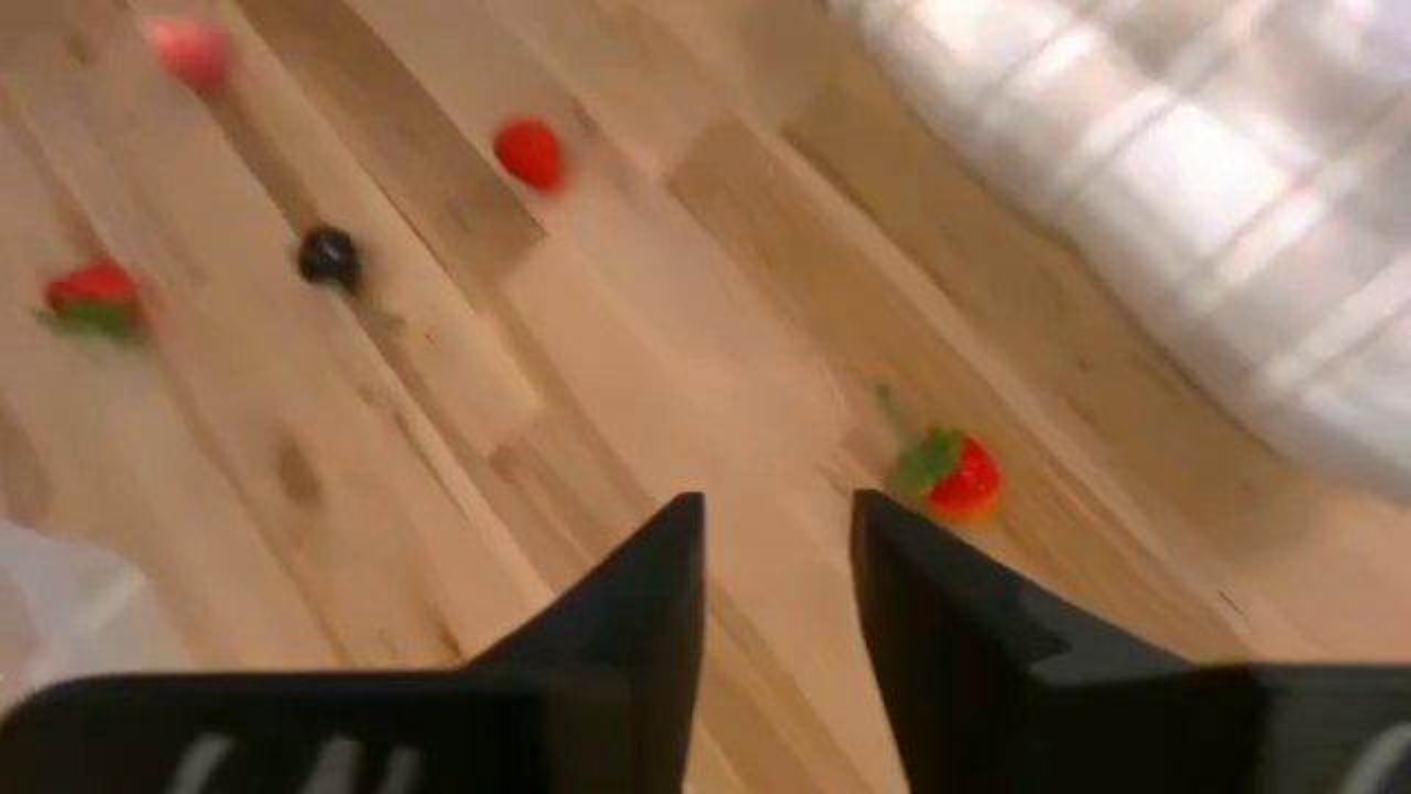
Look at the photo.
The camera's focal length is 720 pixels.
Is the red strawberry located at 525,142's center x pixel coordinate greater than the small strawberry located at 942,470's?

No.

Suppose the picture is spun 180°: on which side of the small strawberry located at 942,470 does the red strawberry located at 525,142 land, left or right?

Right.

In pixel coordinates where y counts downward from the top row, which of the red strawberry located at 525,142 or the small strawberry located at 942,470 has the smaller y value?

The red strawberry.

